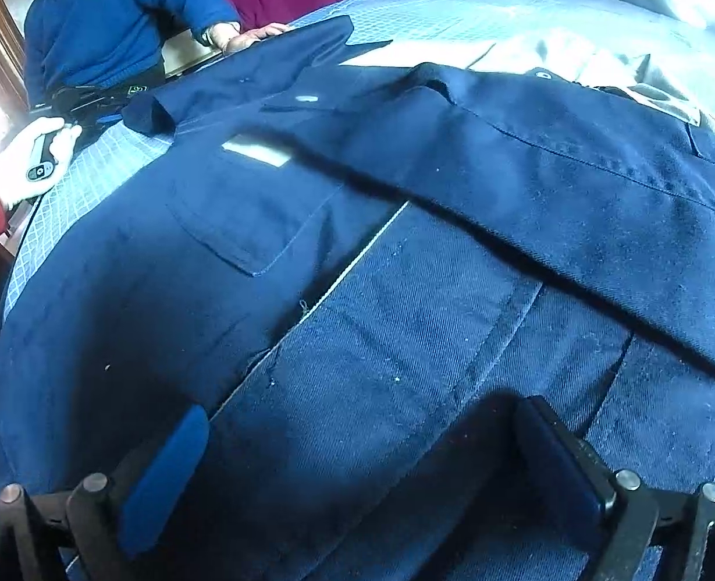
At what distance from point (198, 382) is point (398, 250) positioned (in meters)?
0.107

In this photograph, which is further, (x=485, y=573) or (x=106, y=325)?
(x=106, y=325)

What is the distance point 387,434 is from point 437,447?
0.018 metres

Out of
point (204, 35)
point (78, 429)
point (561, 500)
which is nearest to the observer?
point (561, 500)

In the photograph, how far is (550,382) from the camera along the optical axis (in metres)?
0.115

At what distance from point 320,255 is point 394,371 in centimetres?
7.1

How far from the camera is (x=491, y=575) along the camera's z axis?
0.265 feet

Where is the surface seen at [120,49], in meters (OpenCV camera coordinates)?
(-0.569, -0.600, 0.590)

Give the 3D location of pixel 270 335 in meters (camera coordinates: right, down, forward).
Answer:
(-0.037, 0.019, 0.153)

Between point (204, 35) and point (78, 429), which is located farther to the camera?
point (204, 35)

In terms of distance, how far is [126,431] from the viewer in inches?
5.27

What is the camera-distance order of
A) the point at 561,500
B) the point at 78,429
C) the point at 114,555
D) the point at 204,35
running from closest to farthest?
1. the point at 114,555
2. the point at 561,500
3. the point at 78,429
4. the point at 204,35

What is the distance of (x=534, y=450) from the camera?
89mm

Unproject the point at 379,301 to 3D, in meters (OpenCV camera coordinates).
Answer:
(0.009, 0.005, 0.151)

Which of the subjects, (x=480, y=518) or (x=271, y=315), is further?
(x=271, y=315)

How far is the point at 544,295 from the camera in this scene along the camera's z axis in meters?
0.135

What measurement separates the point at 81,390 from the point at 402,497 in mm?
173

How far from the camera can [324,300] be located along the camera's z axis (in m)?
0.155

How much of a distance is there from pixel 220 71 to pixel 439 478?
0.354m

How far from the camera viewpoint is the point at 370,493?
10.7cm

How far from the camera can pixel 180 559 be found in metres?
0.100

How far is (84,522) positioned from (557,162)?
232 millimetres

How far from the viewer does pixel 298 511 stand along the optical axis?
0.108m
